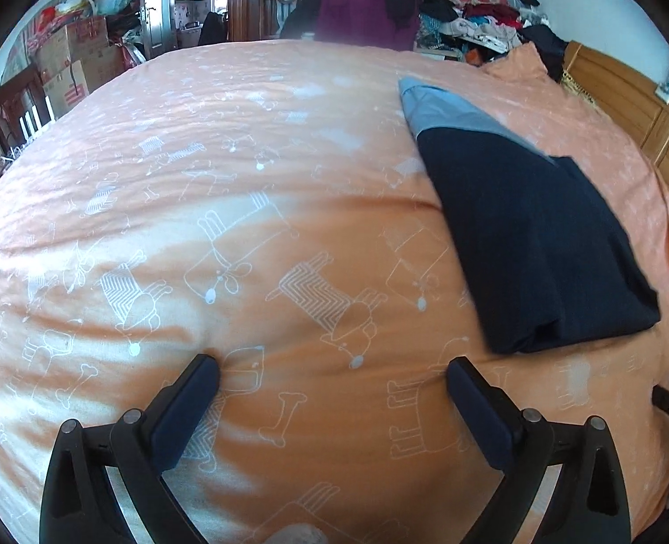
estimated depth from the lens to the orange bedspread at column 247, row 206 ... 18.0 centimetres
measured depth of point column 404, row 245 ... 17.4 centimetres
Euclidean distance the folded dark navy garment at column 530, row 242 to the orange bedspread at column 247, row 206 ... 20.5 centimetres
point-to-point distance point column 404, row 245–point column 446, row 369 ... 8.4 centimetres
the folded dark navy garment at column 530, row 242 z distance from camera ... 16.1 centimetres
